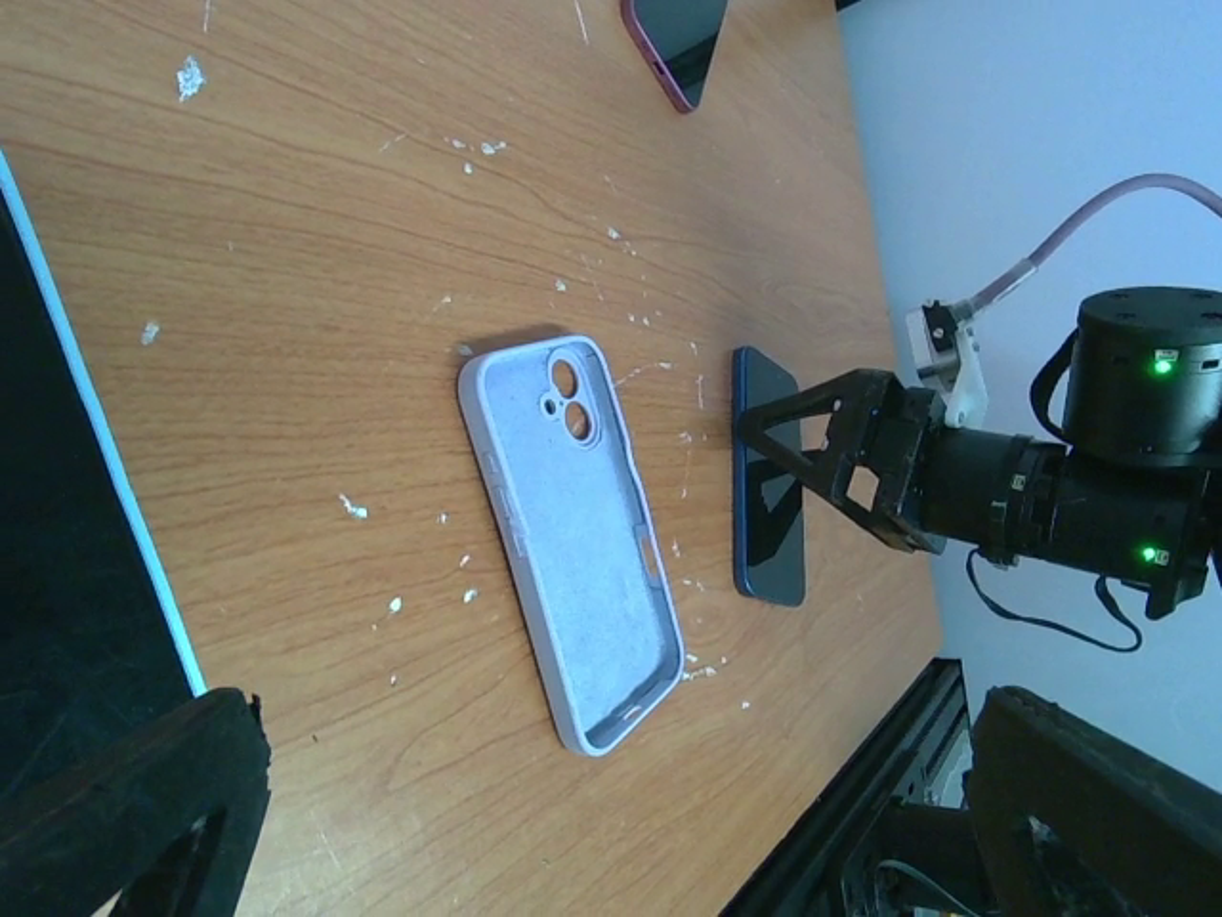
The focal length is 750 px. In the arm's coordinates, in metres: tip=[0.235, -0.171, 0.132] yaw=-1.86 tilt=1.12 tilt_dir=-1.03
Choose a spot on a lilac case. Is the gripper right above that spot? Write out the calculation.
Lilac case: at (566, 497)
Going straight down, the gripper lands at: (160, 712)
Gap right in the picture ≈ 0.134 m
Gap up in the picture ≈ 0.076 m
Picture right, in the arm's axes = (cos(yaw), sin(yaw)) = (cos(-1.86), sin(-1.86)) = (-0.285, -0.958)
Picture up, in the arm's axes = (-sin(yaw), cos(yaw)) = (0.958, -0.285)
Move = gap right × picture right + gap up × picture up = 0.134 × (-0.285, -0.958) + 0.076 × (0.958, -0.285) = (0.035, -0.150) m
New position = tip + move = (0.235, -0.171) + (0.035, -0.150) = (0.270, -0.321) m
Length of the move = √(0.035² + (-0.150)²) = 0.154 m
Lined up (within 0.02 m)? 0.154 ≥ 0.02, so no
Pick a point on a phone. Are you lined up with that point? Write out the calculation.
Phone: at (676, 33)
Going straight down, the gripper lands at: (160, 712)
Gap right in the picture ≈ 0.210 m
Gap up in the picture ≈ 0.362 m
Picture right, in the arm's axes = (cos(yaw), sin(yaw)) = (cos(-1.86), sin(-1.86)) = (-0.285, -0.958)
Picture up, in the arm's axes = (-sin(yaw), cos(yaw)) = (0.958, -0.285)
Move = gap right × picture right + gap up × picture up = 0.210 × (-0.285, -0.958) + 0.362 × (0.958, -0.285) = (0.287, -0.304) m
New position = tip + move = (0.235, -0.171) + (0.287, -0.304) = (0.522, -0.475) m
Length of the move = √(0.287² + (-0.304)²) = 0.418 m
Lined up (within 0.02 m)? 0.418 ≥ 0.02, so no
